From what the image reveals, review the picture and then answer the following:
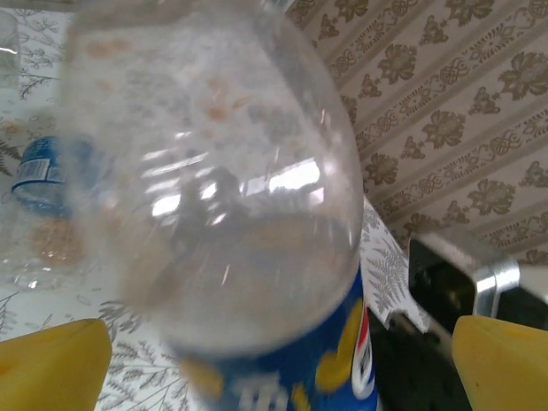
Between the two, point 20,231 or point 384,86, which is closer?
point 20,231

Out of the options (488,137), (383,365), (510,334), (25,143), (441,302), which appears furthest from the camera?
(488,137)

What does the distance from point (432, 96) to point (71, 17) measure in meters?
0.54

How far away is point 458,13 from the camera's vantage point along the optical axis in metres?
0.52

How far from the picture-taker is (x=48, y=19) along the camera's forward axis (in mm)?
402

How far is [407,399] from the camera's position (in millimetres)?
180

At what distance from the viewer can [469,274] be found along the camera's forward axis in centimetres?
13.8

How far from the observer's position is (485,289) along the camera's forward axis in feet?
0.44

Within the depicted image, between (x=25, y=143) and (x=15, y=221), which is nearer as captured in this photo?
(x=15, y=221)

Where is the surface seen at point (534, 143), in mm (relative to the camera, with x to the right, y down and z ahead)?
(390, -92, 512)

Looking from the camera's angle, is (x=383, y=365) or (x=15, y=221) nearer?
(x=383, y=365)

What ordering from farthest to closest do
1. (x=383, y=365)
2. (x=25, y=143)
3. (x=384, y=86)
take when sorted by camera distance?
1. (x=384, y=86)
2. (x=25, y=143)
3. (x=383, y=365)

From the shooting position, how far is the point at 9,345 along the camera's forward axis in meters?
0.07

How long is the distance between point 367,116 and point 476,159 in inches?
8.09

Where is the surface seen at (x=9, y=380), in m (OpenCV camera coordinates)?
(-0.049, 0.032, 0.063)

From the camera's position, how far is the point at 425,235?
0.16 meters

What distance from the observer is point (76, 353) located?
0.258 feet

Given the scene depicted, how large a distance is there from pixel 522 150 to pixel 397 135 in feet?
0.64

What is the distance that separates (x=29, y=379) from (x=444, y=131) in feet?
2.10

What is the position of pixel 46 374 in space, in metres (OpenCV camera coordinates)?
(-0.046, 0.034, 0.069)

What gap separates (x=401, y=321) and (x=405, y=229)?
1.710 ft

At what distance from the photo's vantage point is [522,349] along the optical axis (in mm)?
69

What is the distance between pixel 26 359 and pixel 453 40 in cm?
64.0
